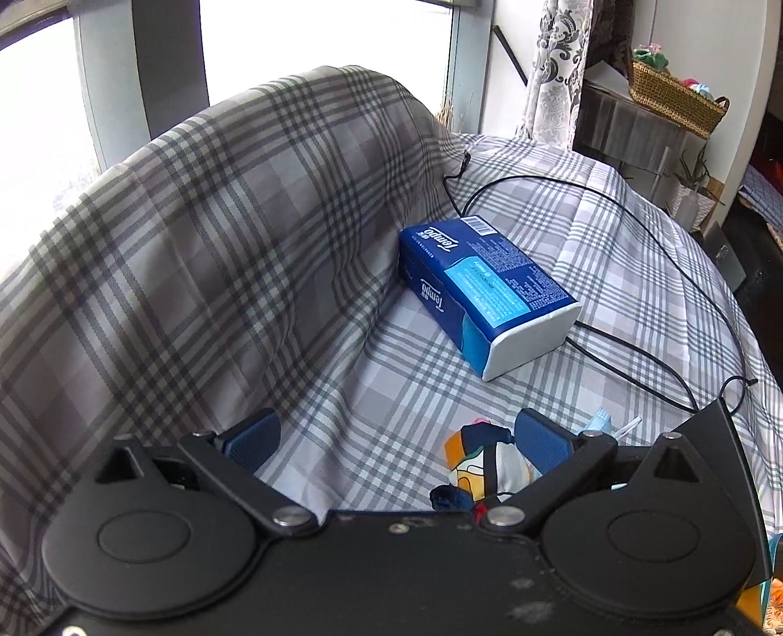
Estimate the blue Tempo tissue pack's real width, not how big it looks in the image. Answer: approx. 10.2 cm
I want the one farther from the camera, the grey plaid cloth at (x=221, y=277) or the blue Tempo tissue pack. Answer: the blue Tempo tissue pack
